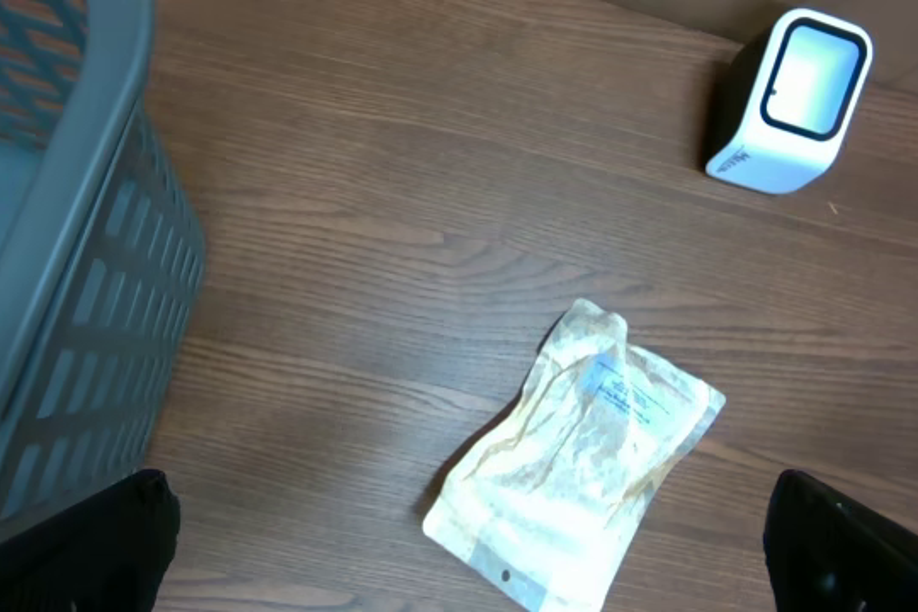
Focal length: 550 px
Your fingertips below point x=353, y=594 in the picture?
No.
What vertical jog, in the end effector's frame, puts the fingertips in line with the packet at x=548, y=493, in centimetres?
Move the gripper 23.5 centimetres down.
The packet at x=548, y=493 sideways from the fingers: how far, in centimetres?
7.6 centimetres to the right, roughly.
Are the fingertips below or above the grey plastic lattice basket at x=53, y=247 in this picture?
The fingertips appear below the grey plastic lattice basket at x=53, y=247 in the picture.
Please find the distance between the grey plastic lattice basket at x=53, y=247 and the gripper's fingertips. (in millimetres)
Distance is 141 millimetres.
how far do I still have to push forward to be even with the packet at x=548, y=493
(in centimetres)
Roughly 24.0 centimetres ahead of the tips.
